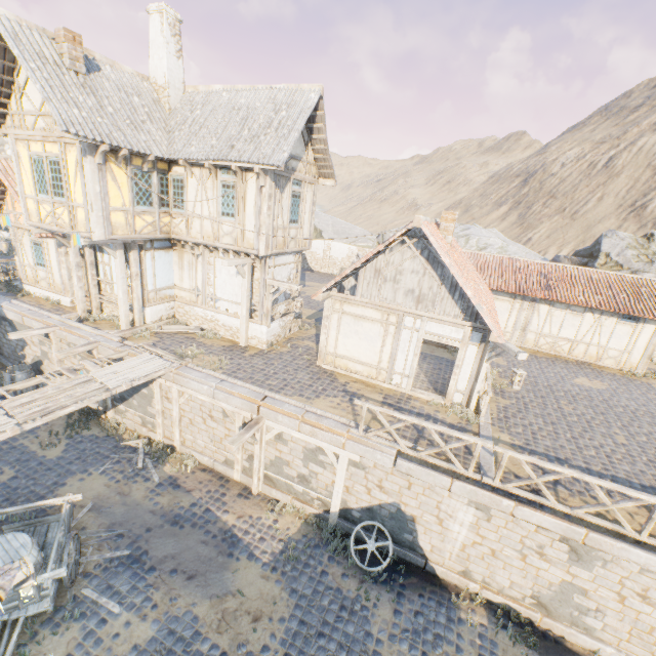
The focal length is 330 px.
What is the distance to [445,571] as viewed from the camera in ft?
29.5

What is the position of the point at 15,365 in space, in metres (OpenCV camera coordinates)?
(-13.74, 1.65, 14.44)

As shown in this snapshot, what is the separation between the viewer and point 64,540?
7465 mm

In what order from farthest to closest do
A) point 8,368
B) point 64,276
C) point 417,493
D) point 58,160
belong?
point 64,276, point 8,368, point 58,160, point 417,493

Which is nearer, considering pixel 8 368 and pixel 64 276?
pixel 8 368

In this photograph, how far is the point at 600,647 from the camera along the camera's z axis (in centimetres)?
782

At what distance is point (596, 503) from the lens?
23.9 feet

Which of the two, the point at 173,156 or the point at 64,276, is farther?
the point at 64,276

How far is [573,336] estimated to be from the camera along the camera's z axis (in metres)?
17.3

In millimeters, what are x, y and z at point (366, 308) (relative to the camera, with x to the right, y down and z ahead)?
(1377, -716, 11750)

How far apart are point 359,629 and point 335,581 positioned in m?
1.16

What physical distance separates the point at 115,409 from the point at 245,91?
13.8m

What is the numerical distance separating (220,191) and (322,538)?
12.3m

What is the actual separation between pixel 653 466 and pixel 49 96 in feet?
67.4

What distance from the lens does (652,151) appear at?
4759 cm

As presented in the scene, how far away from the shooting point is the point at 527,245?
156ft

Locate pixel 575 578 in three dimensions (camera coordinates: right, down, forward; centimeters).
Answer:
(583, 590, 772)

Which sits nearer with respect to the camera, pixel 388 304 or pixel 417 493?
pixel 417 493

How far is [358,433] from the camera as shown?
9156 mm

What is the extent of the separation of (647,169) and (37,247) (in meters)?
68.3

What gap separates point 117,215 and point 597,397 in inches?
784

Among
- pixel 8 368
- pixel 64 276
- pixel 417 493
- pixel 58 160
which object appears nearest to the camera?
pixel 417 493

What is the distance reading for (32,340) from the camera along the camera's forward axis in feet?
47.8
